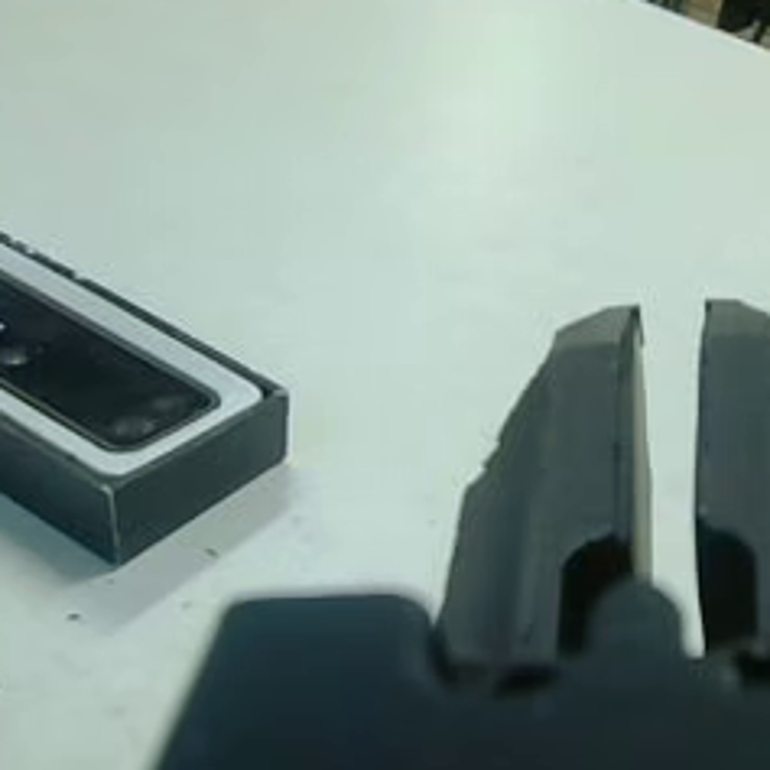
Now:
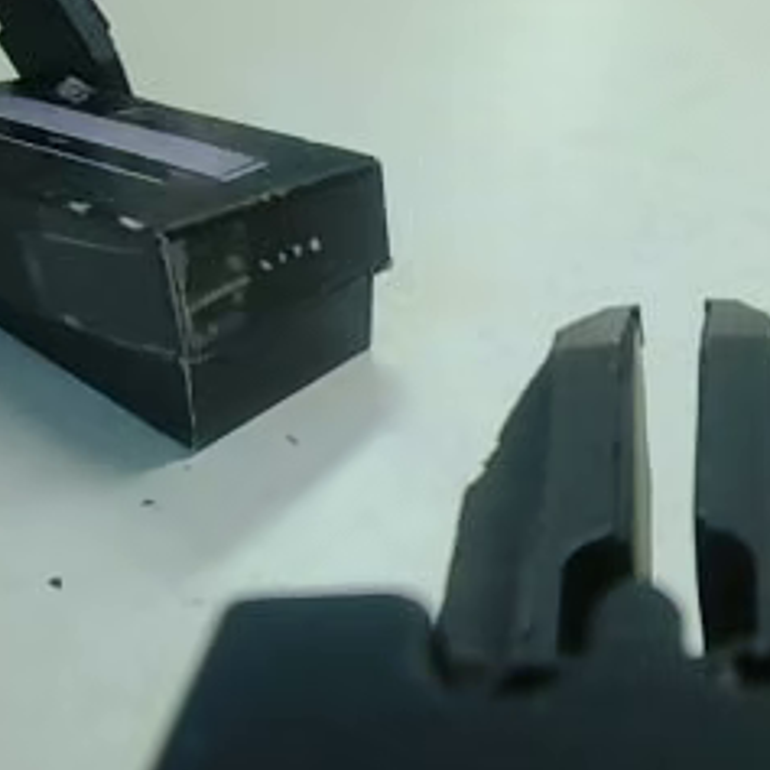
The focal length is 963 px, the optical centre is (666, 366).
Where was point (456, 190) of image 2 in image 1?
[371, 298]
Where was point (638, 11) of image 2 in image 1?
[549, 113]
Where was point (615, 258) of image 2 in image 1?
[519, 362]
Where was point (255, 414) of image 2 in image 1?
[177, 526]
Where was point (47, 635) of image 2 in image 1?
out of view
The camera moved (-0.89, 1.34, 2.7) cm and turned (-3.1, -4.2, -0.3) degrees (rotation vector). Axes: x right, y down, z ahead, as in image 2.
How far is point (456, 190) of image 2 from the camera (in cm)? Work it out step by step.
Same point in image 1: (371, 298)
Lens distortion: small
Corrected for the turn = (371, 298) rotated by (3.1, 4.2, 0.3) degrees = (446, 246)
Shift in y = 246 - 190 = 56 px
Pixels from centre = 246 - 366 = -120 px
Depth = (focal length * move down - pixels from centre * move ahead) / shift = (963 * 1.34 - (-120) * 2.7) / 56 = (1290.42 - (-324)) / 56 = 1614.42 / 56 = 28.8 cm
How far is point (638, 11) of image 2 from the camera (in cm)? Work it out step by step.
Same point in image 1: (549, 113)
Lens distortion: small
Corrected for the turn = (549, 113) rotated by (3.1, 4.2, 0.3) degrees = (620, 58)
Shift in y = 58 - 11 = 47 px
Pixels from centre = 58 - 366 = -308 px
Depth = (focal length * move down - pixels from centre * move ahead) / shift = (963 * 1.34 - (-308) * 2.7) / 47 = (1290.42 - (-831.6)) / 47 = 2122.02 / 47 = 45.1 cm
